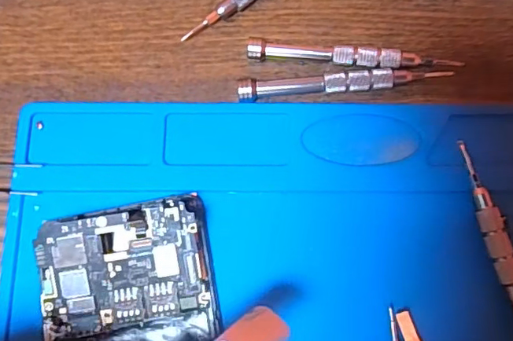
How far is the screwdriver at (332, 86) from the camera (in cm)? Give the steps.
Edge pixels: (237, 92), (453, 72)
Actual size across the view ≈ 10.5 cm
Size in pixels = √((453 − 237)² + (92 − 72)²) = 217 px
Focal length ≈ 480 px
Distance = focal length × actual size / size in pixels = 480 × 10.5 / 217 = 23.2 cm
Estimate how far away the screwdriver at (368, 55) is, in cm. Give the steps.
Edge pixels: (246, 48), (463, 63)
Actual size across the view ≈ 10.6 cm
Size in pixels = √((463 − 246)² + (63 − 48)²) = 218 px
Distance = focal length × actual size / size in pixels = 480 × 10.6 / 218 = 23.3 cm
